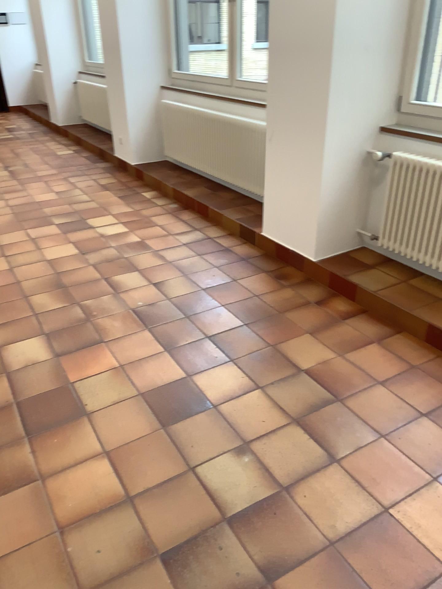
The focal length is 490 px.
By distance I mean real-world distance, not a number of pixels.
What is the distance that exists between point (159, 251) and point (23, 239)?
117 centimetres

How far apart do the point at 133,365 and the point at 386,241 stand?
1.79 m

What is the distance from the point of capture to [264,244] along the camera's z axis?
3.78m

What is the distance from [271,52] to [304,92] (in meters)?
0.29

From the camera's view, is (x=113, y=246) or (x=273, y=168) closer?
(x=273, y=168)

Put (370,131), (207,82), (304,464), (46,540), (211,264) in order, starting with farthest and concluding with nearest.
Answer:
(207,82) → (211,264) → (370,131) → (304,464) → (46,540)

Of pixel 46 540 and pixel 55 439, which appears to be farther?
pixel 55 439

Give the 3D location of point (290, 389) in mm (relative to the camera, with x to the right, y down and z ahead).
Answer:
(326, 469, 2271)

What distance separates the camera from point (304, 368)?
7.91ft

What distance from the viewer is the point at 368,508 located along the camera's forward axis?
169 cm

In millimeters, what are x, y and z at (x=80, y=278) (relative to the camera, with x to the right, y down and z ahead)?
(-949, -66, 3320)

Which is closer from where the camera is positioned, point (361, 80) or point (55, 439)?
point (55, 439)

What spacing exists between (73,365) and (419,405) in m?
1.64

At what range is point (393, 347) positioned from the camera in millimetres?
2553

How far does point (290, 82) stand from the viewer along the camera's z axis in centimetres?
296

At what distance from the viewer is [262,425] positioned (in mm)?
2059

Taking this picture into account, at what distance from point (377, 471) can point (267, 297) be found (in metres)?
1.42

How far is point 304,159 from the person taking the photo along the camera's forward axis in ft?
10.2

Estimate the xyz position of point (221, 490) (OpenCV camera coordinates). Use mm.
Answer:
(3, 732, 1766)

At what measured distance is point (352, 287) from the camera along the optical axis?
3059 mm

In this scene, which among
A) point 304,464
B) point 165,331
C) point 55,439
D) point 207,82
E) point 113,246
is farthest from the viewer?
point 207,82

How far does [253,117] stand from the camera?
4211mm

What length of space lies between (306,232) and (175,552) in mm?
2223
